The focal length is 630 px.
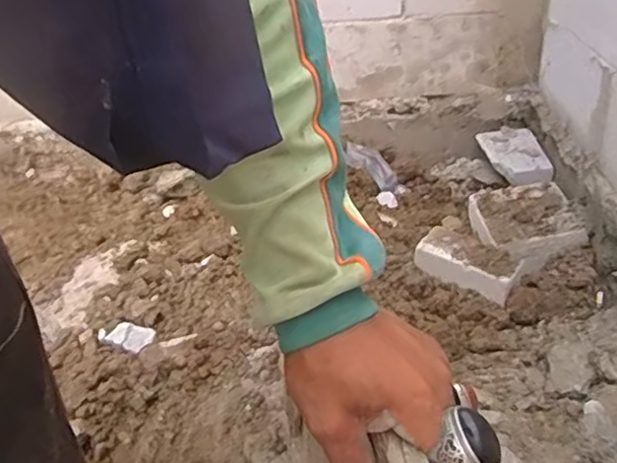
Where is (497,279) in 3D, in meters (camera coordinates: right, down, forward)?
(0.354, 0.090, 1.165)

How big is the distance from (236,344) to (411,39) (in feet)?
2.993

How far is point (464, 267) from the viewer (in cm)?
120.0

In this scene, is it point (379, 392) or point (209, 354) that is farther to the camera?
point (209, 354)

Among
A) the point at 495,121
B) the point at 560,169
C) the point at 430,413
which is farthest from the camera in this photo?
the point at 495,121

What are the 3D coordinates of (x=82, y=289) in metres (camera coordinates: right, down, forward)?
(-0.434, 0.111, 1.227)

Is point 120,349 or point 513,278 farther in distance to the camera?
point 513,278

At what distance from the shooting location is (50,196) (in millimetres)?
1568

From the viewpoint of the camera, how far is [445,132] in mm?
1642

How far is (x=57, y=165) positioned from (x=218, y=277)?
2.542 ft

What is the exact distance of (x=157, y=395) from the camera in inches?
39.14

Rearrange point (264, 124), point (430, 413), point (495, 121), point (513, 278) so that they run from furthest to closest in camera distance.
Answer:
point (495, 121), point (513, 278), point (430, 413), point (264, 124)

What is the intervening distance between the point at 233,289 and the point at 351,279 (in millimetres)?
815

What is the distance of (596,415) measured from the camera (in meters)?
0.827

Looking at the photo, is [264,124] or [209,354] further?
[209,354]

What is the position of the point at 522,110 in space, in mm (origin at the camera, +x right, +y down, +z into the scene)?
(545, -307, 1596)

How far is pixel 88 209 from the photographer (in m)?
1.534

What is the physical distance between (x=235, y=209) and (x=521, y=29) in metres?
1.378

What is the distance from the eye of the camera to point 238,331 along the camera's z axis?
1064 mm

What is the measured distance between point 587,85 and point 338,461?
1.145 m

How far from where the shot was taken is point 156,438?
0.965 metres

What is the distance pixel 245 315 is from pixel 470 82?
2.966 ft

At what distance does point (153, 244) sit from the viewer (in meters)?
1.295
